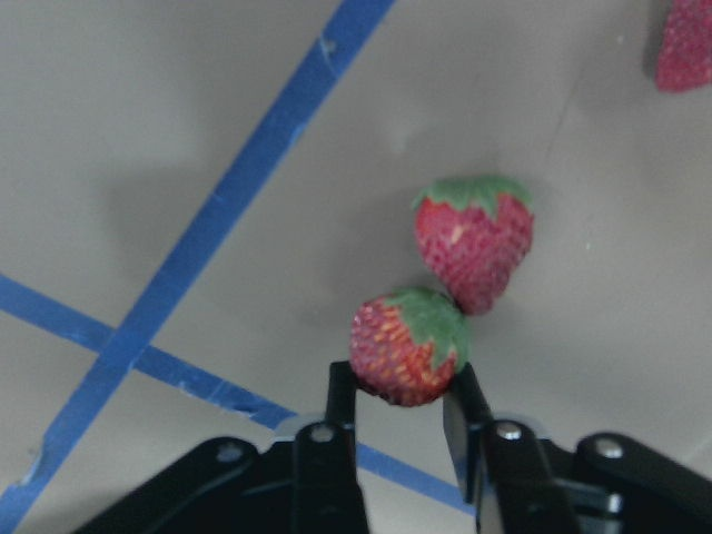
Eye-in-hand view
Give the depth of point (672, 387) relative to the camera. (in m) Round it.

0.21 meters, roughly.

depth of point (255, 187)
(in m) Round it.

Its depth is about 0.13 meters.

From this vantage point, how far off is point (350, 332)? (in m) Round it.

About 0.15 meters from the camera.

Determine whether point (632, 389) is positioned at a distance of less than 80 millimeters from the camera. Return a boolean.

false

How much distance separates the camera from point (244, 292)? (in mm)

The camera is 147 millimeters from point (244, 292).

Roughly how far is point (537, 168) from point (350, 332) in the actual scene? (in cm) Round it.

Estimated: 7 centimeters.

